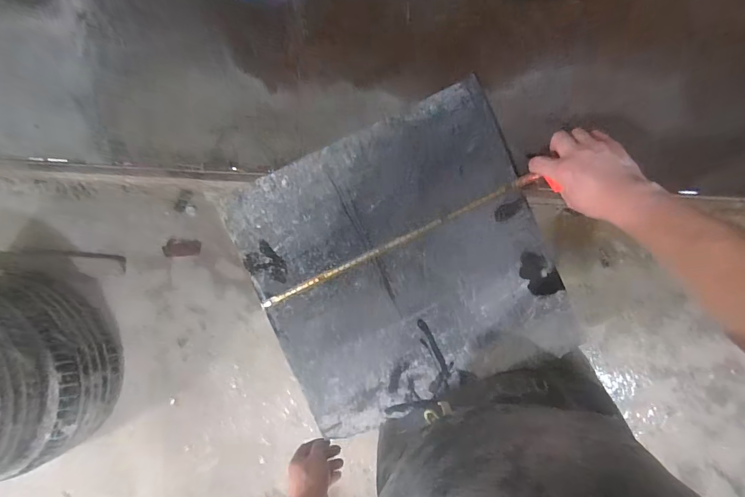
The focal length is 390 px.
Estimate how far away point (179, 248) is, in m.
1.35
